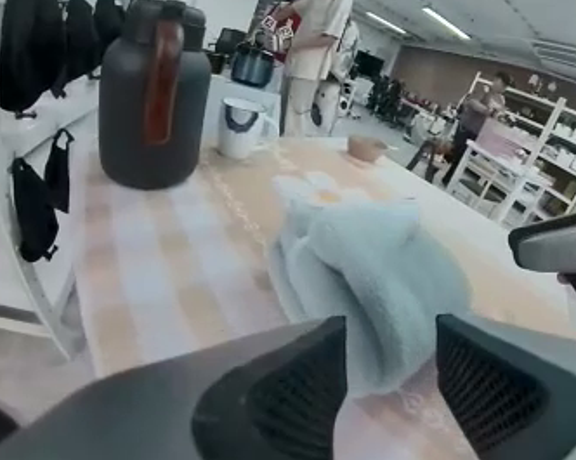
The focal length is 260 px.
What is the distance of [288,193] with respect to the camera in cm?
42.8

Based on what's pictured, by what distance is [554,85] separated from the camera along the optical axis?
2264 mm

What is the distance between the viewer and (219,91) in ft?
4.97

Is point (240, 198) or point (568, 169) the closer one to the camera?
point (240, 198)

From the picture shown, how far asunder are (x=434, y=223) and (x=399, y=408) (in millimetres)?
368

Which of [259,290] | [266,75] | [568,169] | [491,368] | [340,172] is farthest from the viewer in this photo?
[568,169]

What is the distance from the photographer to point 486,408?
6.8cm

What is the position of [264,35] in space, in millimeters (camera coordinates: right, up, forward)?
(-229, 1162, 1414)

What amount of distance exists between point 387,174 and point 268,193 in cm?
34.0

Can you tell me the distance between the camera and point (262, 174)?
461 mm

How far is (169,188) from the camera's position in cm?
36.3

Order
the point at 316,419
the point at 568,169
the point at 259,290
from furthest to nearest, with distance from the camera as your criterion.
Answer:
the point at 568,169, the point at 259,290, the point at 316,419

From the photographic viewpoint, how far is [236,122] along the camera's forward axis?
0.43 metres

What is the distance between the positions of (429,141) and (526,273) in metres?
2.22

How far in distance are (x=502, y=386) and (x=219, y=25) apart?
599.2 centimetres

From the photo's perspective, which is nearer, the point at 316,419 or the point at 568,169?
the point at 316,419

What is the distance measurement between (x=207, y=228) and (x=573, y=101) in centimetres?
492.1

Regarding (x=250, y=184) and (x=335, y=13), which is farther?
(x=335, y=13)

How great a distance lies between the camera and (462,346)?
0.08 m

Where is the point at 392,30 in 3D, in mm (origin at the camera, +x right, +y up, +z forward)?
(1923, 4287, 4295)

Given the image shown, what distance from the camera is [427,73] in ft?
14.14

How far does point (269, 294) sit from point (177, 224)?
0.444ft

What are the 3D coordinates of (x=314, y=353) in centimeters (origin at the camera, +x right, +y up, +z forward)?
(0.8, -4.5, 9.5)
